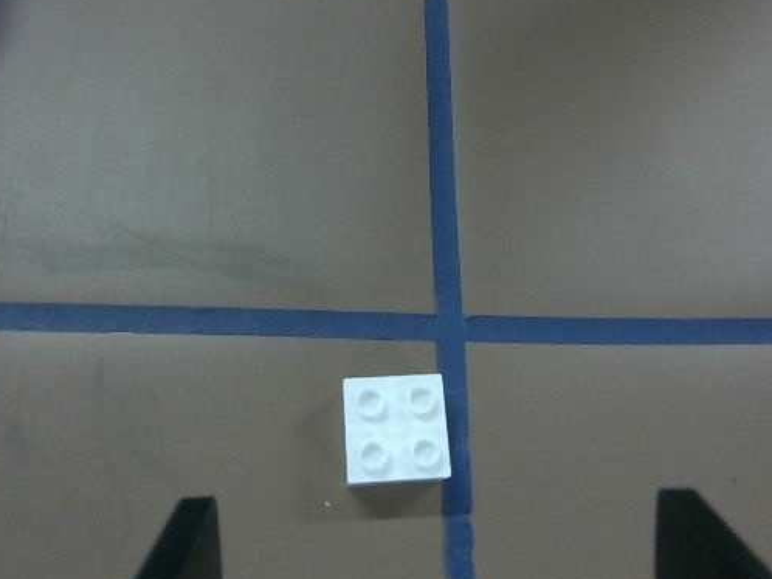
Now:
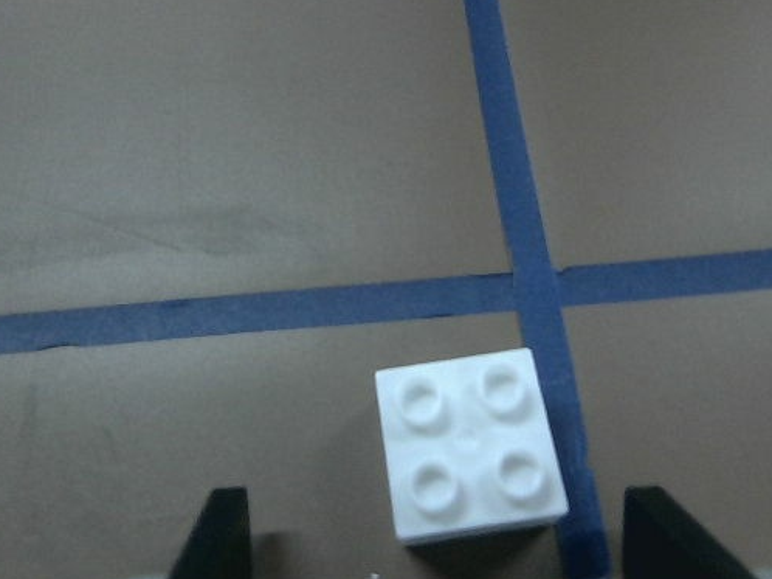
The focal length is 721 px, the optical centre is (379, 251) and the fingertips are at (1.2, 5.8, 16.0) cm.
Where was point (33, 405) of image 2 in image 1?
[100, 371]
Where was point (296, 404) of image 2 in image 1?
[285, 389]
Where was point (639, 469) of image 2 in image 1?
[498, 453]
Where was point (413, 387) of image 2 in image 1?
[367, 392]
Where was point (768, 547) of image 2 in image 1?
[567, 507]
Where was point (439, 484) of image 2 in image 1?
[377, 453]
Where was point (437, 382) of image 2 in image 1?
[382, 391]
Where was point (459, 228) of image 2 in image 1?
[404, 279]
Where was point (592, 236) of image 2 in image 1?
[492, 295]
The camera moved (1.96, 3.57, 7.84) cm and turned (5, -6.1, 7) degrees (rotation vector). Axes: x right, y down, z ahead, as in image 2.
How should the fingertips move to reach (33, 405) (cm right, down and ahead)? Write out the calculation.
Same point in image 1: (100, 371)
Lens distortion: small
Without the rotation = (100, 371) rotated by (-5, 6.1, -7) degrees = (200, 460)
Parallax in x = 200 - 33 = 167 px
Pixels from centre = 200 - 379 = -179 px
Depth = (focal length × move right - pixels from centre × move ahead) / parallax = (721 × 1.96 - (-179) × 7.84) / 167 = (1413.16 - (-1403.36)) / 167 = 2816.52 / 167 = 16.9 cm
Right of the camera = (x - centre x) × depth / focal length = (33 - 379) × 16.9 / 721 = -8.1 cm
Down from the camera = (y - centre y) × depth / focal length = (405 - 251) × 16.9 / 721 = 3.6 cm
From the fingertips = (right, down, depth) - fingertips = (-8.1, 3.6, 16.9) - (1.2, 5.8, 16.0) = (-9.3, -2.2, 0.9) cm
Between the fingers? no
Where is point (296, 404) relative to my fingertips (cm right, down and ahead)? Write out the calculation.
Same point in image 1: (285, 389)
Lens distortion: small
Without the rotation = (285, 389) rotated by (-5, 6.1, -7) degrees = (383, 460)
Parallax in x = 383 - 296 = 87 px
Pixels from centre = 383 - 379 = 4 px
Depth = (focal length × move right - pixels from centre × move ahead) / parallax = (721 × 1.96 - 4 × 7.84) / 87 = (1413.16 - 31.36) / 87 = 1381.8 / 87 = 15.9 cm
Right of the camera = (x - centre x) × depth / focal length = (296 - 379) × 15.9 / 721 = -1.8 cm
Down from the camera = (y - centre y) × depth / focal length = (404 - 251) × 15.9 / 721 = 3.4 cm
From the fingertips = (right, down, depth) - fingertips = (-1.8, 3.4, 15.9) - (1.2, 5.8, 16.0) = (-3.0, -2.4, -0.1) cm
Between the fingers? no
